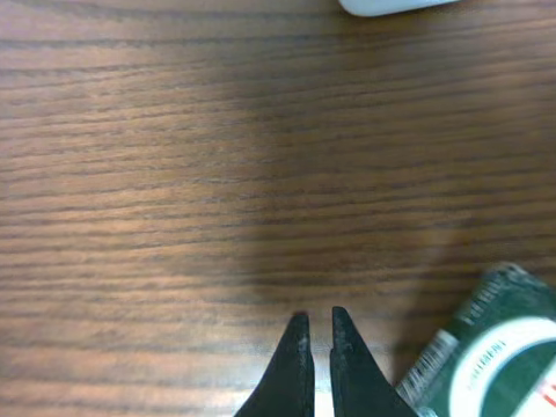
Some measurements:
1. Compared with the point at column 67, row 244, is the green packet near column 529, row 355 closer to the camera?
Yes
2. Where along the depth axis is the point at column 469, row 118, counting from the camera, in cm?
15
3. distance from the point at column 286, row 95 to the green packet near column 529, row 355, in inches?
5
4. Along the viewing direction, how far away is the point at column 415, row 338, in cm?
14
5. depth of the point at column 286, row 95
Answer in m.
0.16
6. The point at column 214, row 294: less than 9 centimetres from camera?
No
